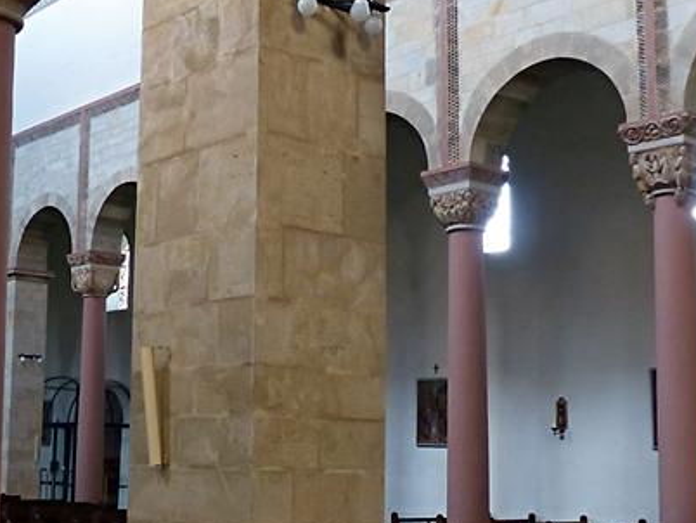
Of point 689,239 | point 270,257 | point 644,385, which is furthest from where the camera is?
point 644,385

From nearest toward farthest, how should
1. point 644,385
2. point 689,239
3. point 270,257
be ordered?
1. point 270,257
2. point 689,239
3. point 644,385

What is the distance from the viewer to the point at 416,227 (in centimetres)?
1911

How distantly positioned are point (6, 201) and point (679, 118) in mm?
7392

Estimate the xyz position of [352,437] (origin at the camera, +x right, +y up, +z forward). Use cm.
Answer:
(1, -67, 456)

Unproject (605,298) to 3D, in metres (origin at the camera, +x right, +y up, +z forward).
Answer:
(3.48, -0.52, 16.89)

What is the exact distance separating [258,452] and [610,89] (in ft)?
44.9

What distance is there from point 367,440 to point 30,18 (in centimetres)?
1789

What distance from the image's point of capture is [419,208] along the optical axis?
19061 millimetres

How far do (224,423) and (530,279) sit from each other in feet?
45.1

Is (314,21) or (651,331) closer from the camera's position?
(314,21)

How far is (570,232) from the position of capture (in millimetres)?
17409

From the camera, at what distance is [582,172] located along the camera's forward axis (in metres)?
17.3

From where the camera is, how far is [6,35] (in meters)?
7.05

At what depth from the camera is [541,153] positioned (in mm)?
17778

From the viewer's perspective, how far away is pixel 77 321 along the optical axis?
84.1 feet

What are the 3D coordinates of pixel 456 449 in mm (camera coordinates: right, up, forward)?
(1187, -2101, 13446)

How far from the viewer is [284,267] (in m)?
4.42

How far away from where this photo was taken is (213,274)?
4.50m

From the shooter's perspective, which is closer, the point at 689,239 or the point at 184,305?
the point at 184,305

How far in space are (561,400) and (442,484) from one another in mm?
2359

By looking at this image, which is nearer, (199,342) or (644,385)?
(199,342)

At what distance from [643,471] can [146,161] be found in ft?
41.0
